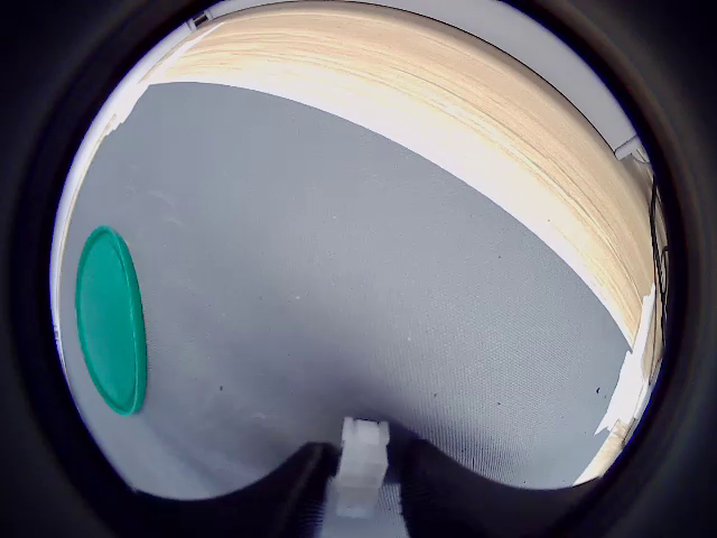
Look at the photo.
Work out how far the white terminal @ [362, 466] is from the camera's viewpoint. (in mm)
56
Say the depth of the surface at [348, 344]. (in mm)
80
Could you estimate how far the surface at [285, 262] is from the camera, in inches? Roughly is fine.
3
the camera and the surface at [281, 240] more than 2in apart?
yep
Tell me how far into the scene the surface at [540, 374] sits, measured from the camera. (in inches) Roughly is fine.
3
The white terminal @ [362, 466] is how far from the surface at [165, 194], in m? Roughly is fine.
0.10
